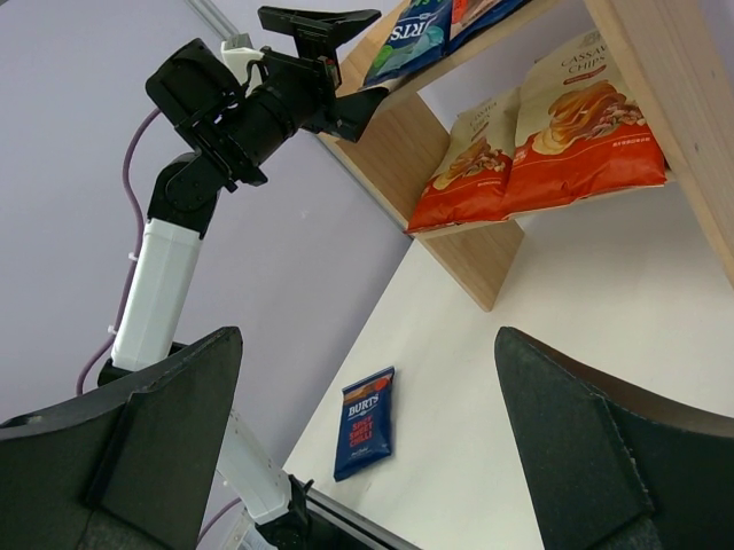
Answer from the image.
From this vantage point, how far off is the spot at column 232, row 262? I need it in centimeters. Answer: 97.0 cm
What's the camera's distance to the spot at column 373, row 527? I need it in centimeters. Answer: 68.1 cm
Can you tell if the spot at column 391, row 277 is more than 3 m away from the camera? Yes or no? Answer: No
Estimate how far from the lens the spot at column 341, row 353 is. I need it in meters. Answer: 1.119 m
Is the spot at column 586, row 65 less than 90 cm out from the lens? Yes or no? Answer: Yes
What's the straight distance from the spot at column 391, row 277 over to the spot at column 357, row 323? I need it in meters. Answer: 0.170 m
